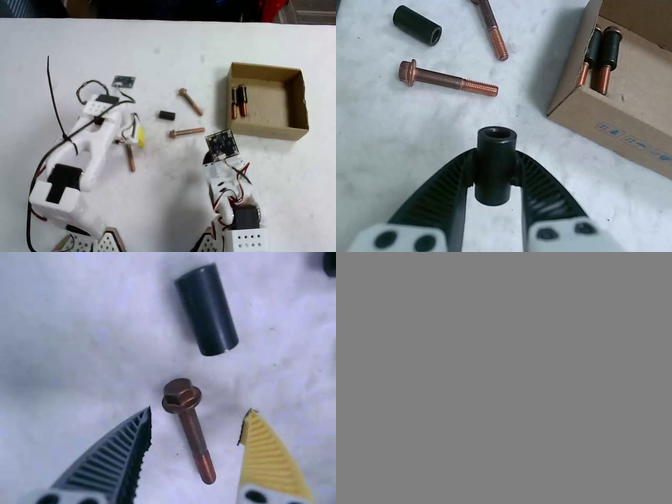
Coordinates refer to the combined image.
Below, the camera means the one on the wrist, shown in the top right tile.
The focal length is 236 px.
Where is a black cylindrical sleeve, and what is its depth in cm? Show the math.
Pixel: (495, 170)
Edges: (493, 205), (498, 126)
Span in the image = √((498 - 493)² + (205 - 126)²) = 79 px
Actual span ≈ 4.2 cm
Depth = focal length · actual span / span in the image = 236 · 4.2 / 79 = 12.5 cm
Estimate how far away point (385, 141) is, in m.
0.158
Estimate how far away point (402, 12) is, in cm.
18.3
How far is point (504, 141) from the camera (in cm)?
11.5
